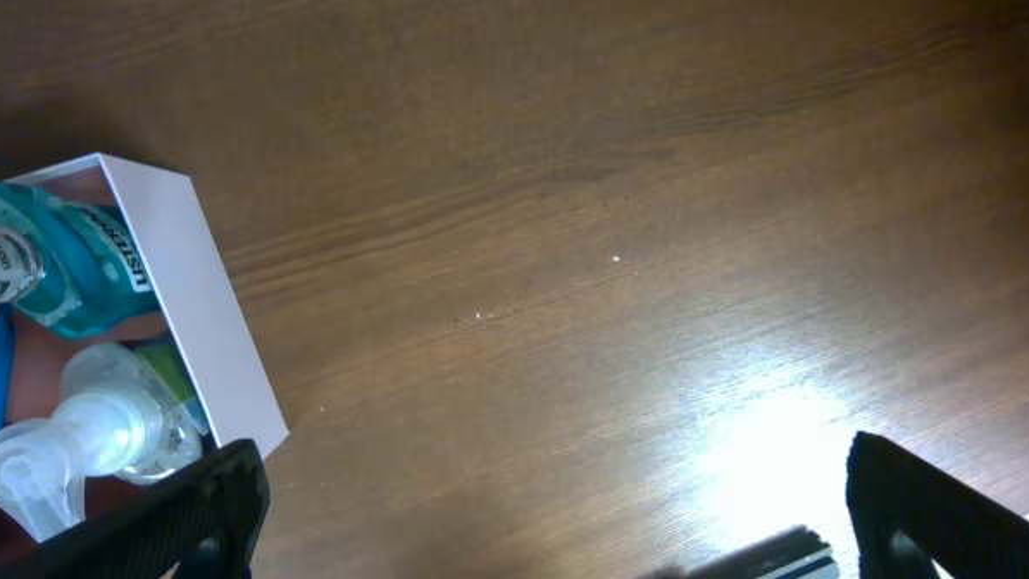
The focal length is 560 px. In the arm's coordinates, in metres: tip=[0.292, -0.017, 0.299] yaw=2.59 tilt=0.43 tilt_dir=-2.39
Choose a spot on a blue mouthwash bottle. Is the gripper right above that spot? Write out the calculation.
Blue mouthwash bottle: pixel (68, 274)
Going straight down, the gripper lands at: (485, 308)
Offset right in the image ≈ -0.188 m
Offset up in the image ≈ 0.027 m
Image right, in the arm's axes = (cos(yaw), sin(yaw)) = (cos(2.59), sin(2.59)) = (-0.852, 0.524)
Image up, in the arm's axes = (-sin(yaw), cos(yaw)) = (-0.524, -0.852)
Move = offset right × image right + offset up × image up = -0.188 × (-0.852, 0.524) + 0.027 × (-0.524, -0.852) = (0.146, -0.122) m
Target = tip + move = (0.292, -0.017) + (0.146, -0.122) = (0.438, -0.139) m
Distance to move = √(0.146² + (-0.122)²) = 0.190 m
Lined up (within 0.02 m)? 0.190 ≥ 0.02, so no
